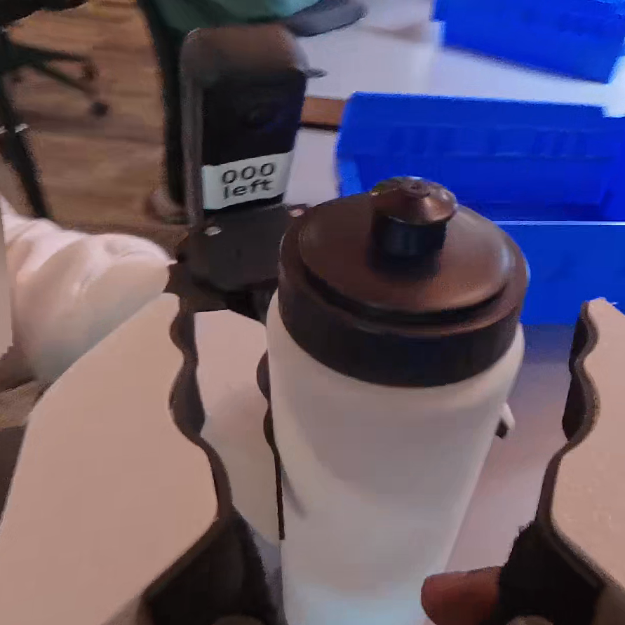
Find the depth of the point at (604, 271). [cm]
38.5 cm

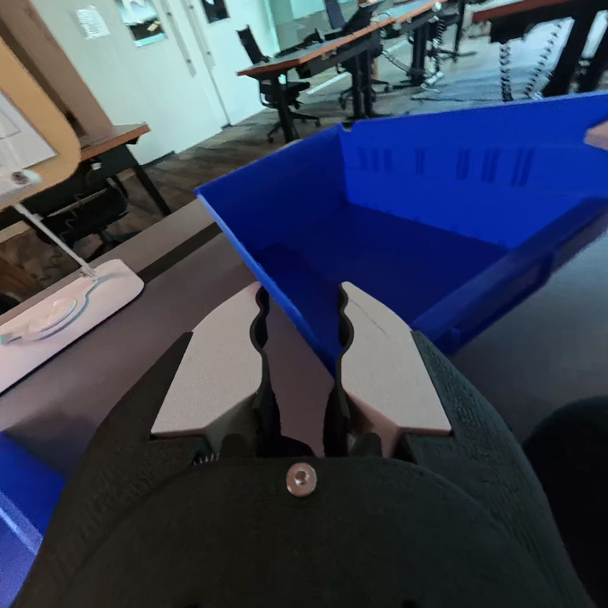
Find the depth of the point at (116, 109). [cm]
337.7 cm

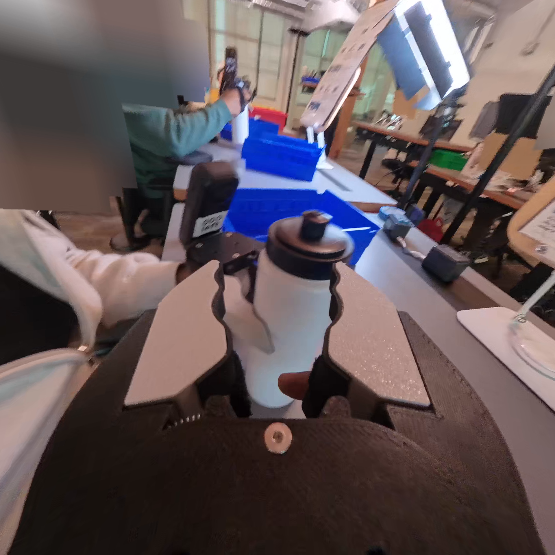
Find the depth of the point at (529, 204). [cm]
38.7 cm

